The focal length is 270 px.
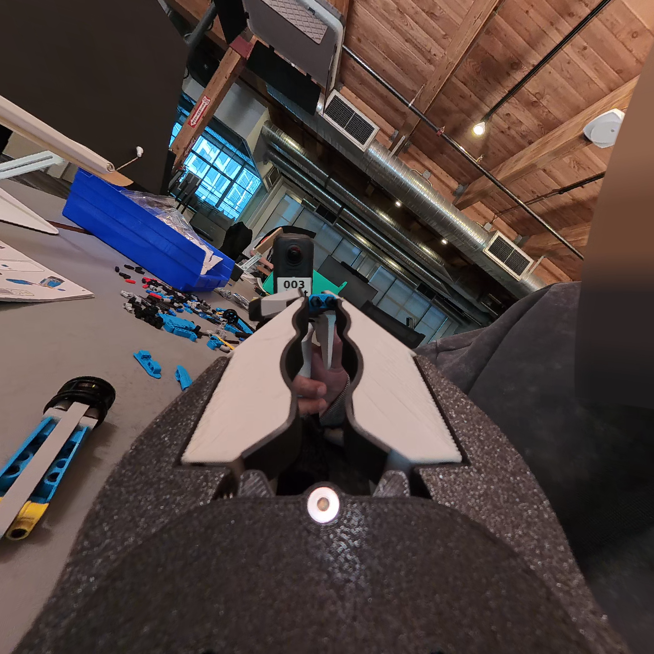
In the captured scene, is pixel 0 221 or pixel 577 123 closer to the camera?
pixel 0 221

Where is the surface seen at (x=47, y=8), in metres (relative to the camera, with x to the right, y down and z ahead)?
(-0.320, -0.363, 0.313)

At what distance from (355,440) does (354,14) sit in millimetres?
4287

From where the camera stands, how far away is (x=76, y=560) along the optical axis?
0.048 metres

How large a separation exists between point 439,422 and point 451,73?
140.13 inches

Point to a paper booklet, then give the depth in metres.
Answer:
[35,279], 0.292 metres

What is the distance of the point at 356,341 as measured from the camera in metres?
0.102

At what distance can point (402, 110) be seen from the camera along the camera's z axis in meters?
3.516

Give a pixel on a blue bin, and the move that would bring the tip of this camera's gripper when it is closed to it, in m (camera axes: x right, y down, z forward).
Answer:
(141,230), offset (-0.364, -0.176, 0.386)

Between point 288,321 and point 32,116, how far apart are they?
1.453ft

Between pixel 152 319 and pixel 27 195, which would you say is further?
pixel 27 195

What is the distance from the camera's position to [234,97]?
4.732 meters

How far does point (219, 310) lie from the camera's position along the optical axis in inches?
24.28

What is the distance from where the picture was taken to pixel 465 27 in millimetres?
2037

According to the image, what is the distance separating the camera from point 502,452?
65 mm

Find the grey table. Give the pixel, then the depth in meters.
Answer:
(70, 347), 0.242 meters

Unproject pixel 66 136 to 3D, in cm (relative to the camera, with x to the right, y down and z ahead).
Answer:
(-34.5, -25.2, 36.3)

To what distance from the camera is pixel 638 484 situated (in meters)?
0.190

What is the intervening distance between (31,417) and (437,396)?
0.235 meters

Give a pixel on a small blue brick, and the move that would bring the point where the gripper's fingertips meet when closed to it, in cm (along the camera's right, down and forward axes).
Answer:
(321, 301), offset (-0.3, 0.1, -0.4)

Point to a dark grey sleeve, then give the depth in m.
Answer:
[530, 371], 0.287 m

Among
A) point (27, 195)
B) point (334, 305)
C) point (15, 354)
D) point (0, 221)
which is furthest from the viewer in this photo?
point (27, 195)
